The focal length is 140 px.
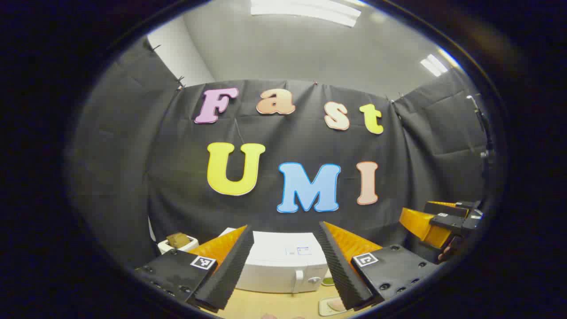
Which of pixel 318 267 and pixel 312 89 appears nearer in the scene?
pixel 318 267

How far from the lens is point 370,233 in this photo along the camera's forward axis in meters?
0.715

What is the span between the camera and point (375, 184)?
82.2 cm

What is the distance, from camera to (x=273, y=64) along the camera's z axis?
176.9 cm

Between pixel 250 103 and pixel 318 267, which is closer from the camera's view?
pixel 318 267

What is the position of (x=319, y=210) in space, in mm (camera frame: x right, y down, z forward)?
(213, 322, 774)

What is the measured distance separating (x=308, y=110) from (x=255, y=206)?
30.12 inches

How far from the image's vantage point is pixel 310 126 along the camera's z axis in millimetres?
871

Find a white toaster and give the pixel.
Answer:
[167,246]

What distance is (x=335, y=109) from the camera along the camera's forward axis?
36.38 inches

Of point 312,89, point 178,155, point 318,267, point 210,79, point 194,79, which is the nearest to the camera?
point 318,267

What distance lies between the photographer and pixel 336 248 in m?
0.089

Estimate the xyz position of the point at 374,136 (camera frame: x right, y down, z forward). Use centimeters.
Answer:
(69.3, -22.9, 90.3)

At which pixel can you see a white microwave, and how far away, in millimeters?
(283,265), 349 millimeters

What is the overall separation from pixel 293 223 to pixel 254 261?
1.385 ft

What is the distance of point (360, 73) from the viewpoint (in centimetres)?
159.2

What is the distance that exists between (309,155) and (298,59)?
76.74 inches

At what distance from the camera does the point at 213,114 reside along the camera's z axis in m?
0.830

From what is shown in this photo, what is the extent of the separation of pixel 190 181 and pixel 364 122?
4.224 feet
